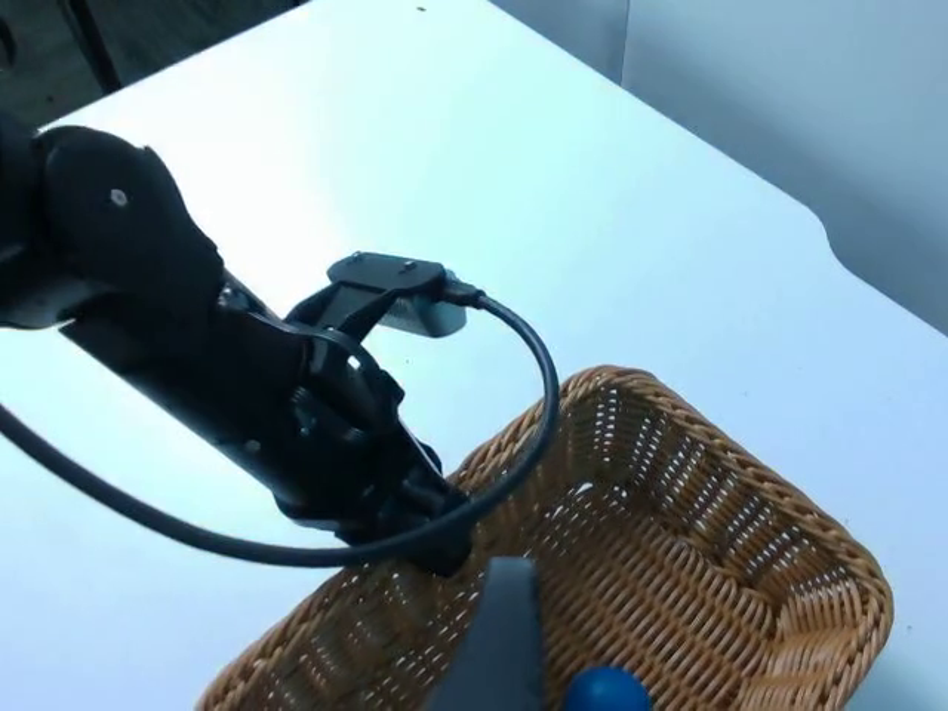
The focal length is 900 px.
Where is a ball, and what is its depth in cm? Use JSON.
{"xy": [605, 689], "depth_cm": 42.3}
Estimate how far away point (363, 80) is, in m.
0.778
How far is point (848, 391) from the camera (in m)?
0.576
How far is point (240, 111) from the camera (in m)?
0.757
